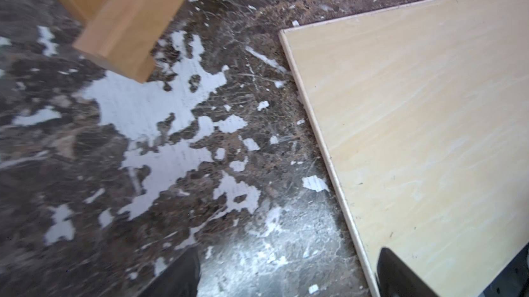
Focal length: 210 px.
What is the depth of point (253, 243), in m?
0.17
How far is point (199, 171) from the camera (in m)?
0.17
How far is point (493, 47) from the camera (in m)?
0.31
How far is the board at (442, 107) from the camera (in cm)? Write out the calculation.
Real size ≈ 32.0 cm
Opposite edges: (406, 5), (501, 270)
Apparent size = sqrt((501 - 406)^2 + (270 - 5)^2) = 282 px
Depth = focal length * real size / apparent size = 210 * 32.0 / 282 = 23.8 cm
